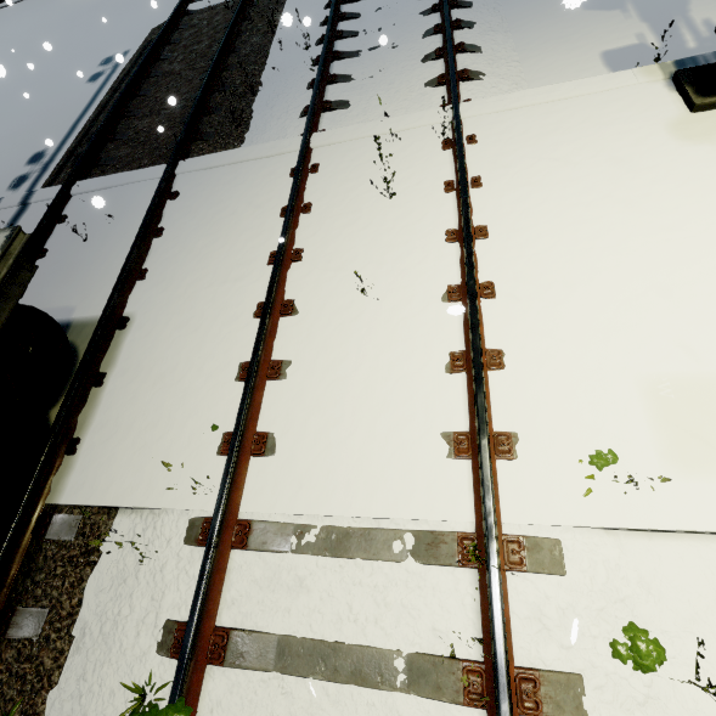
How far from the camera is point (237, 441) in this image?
338 cm

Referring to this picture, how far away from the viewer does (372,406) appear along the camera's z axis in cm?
345

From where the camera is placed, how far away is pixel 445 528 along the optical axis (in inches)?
113

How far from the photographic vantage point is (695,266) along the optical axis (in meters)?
3.40

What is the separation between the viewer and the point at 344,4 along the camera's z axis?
27.0ft

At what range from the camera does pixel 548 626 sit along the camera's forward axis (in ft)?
8.10

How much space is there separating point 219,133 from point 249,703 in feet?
25.3

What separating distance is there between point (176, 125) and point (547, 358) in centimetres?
769

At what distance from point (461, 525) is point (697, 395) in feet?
6.55

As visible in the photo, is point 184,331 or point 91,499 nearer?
point 91,499

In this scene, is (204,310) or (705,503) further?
(204,310)

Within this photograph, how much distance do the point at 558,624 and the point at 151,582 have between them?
3.11 meters

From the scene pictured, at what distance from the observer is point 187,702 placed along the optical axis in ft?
8.50

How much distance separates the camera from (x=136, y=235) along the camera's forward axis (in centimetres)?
535

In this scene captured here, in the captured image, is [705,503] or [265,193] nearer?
[705,503]

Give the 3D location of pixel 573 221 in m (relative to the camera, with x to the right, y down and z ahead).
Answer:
(2.16, -1.37, 3.96)

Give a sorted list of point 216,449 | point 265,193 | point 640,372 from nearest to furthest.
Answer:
point 640,372
point 216,449
point 265,193

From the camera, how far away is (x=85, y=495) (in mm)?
3684

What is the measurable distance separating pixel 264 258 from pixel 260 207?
3.28 ft

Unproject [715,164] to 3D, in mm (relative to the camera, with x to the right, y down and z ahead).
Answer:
(3525, -1903, 3910)

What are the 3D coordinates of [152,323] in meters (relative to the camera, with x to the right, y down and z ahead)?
(-2.46, -0.40, 4.65)

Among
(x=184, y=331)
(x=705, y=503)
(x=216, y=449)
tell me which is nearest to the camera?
(x=705, y=503)

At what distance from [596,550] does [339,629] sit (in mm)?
1872
